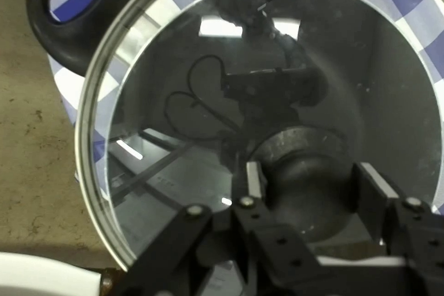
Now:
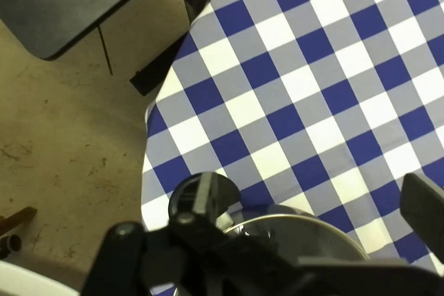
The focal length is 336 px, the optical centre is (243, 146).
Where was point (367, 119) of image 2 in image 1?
out of view
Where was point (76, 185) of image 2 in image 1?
[14, 151]
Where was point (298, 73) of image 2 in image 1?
out of view
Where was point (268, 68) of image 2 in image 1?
out of view
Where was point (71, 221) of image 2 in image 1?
[23, 194]
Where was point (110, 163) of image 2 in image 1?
[47, 114]
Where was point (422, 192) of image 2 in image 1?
on the gripper
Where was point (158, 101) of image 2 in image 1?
out of view
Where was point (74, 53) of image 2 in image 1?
out of view
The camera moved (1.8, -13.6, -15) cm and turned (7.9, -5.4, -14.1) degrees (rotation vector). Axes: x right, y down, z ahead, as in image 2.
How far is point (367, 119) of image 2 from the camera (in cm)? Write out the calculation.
Match in image 1: out of view, so can't triangulate
Depth by eye ≈ 49.0 cm
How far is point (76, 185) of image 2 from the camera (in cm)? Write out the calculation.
Match in image 1: (14, 151)
Lens distortion: small
With the camera's turn undone = (14, 151) rotated by (-7.9, 5.4, 14.1) degrees = (57, 146)
Parallax in y = 146 - 185 = -39 px
Pixels from centre = 146 - 146 = 0 px
Depth = (focal length × move down - pixels from centre × move ahead) / parallax = (336 × (-13.6) - 0 × (-15)) / (-39) = (-4569.6 - 0) / (-39) = -4569.6 / (-39) = 117.2 cm
